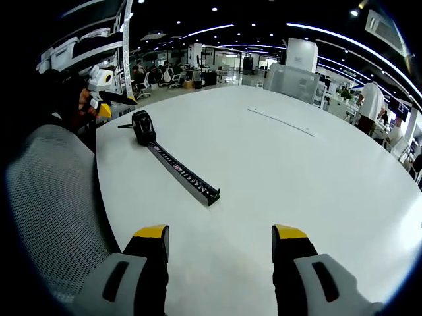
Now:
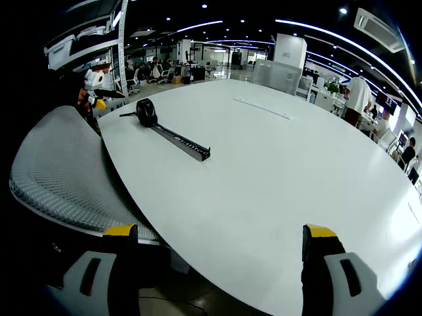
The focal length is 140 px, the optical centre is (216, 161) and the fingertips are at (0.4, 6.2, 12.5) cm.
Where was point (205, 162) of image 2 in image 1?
[212, 207]
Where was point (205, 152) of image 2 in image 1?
[213, 194]
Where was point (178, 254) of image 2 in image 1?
out of view
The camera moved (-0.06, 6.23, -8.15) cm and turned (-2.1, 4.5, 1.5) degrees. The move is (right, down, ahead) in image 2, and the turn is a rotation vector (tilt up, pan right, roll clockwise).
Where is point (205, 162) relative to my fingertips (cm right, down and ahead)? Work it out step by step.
Match in image 1: (212, 207)
Lens distortion: small
Corrected for the turn = (212, 207) rotated by (2.1, -4.5, -1.5) degrees = (202, 202)
Shift in y = 202 - 162 = 40 px
Pixels from centre = 202 - 161 = 41 px
Depth = (focal length * move down - pixels from centre * move ahead) / shift = (140 * 6.23 - 41 * (-8.15)) / 40 = (872.2 - (-334.15)) / 40 = 1206.35 / 40 = 30.2 cm
Right of the camera ~ -2.5 cm
Down from the camera ~ 0.1 cm
From the fingertips = (right, down, depth) - fingertips = (-2.5, 0.1, 30.2) - (0.4, 6.2, 12.5) = (-2.9, -6.1, 17.7) cm
Between the fingers? no
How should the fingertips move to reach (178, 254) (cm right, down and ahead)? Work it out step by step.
Match in image 1: out of view, so can't triangulate
Depth by eye ~ 15.9 cm
Right of the camera ~ -5.4 cm
Down from the camera ~ 13.0 cm
From the fingertips = (right, down, depth) - fingertips = (-5.4, 13.0, 15.9) - (0.4, 6.2, 12.5) = (-5.8, 6.8, 3.4) cm
Between the fingers? no
